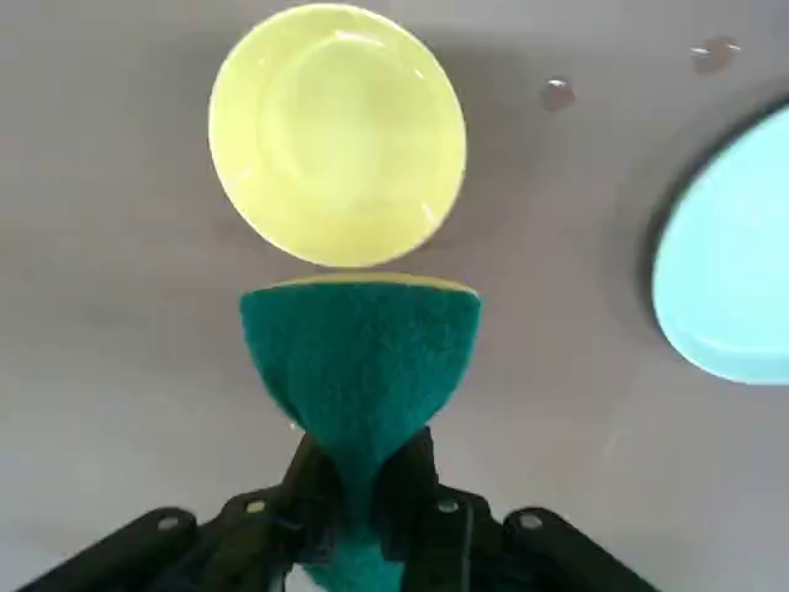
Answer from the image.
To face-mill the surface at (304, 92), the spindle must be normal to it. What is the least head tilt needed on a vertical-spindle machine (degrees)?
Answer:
6
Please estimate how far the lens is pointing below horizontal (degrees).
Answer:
59
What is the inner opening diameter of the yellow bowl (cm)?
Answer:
11.2
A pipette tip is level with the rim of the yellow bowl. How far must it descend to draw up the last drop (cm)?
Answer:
4.0
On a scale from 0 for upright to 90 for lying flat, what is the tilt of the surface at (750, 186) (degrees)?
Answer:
87
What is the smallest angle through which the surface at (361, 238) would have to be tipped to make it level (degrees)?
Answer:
71
